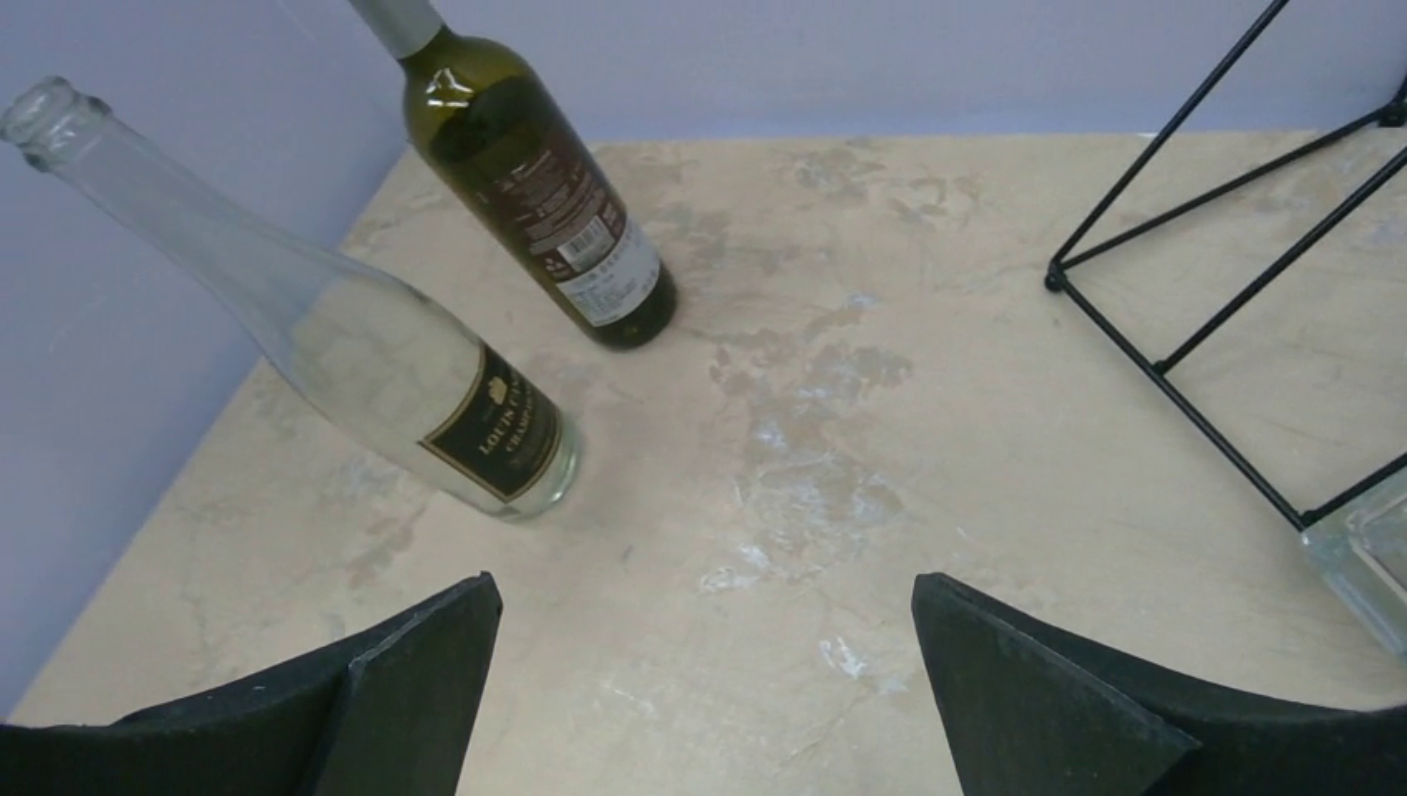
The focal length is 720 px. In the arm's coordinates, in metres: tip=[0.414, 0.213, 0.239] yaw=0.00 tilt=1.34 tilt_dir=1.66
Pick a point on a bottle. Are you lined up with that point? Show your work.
Bottle: at (495, 140)
Where the gripper would land if lowered straight down: (898, 745)
Error right in the picture ≈ -0.125 m
Error up in the picture ≈ 0.257 m
Picture right, in the arm's axes = (cos(yaw), sin(yaw)) = (cos(0.00), sin(0.00)) = (1.000, 0.000)
Picture up, in the arm's axes = (-sin(yaw), cos(yaw)) = (0.000, 1.000)
Move = error right × picture right + error up × picture up = -0.125 × (1.000, 0.000) + 0.257 × (0.000, 1.000) = (-0.125, 0.257) m
Goal = tip + move = (0.414, 0.213) + (-0.125, 0.257) = (0.289, 0.470) m
Length of the move = √((-0.125)² + 0.257²) = 0.286 m
Lined up (within 0.02 m)? 0.286 ≥ 0.02, so no
